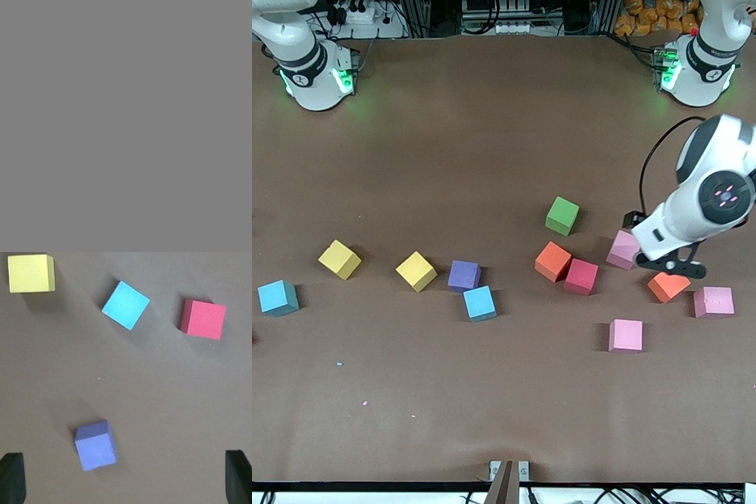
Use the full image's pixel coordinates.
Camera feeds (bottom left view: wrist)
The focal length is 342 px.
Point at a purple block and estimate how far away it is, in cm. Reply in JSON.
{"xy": [95, 445], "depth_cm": 59.4}
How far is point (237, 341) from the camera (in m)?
0.65
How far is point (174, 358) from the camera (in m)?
0.65
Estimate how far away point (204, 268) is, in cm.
63.0
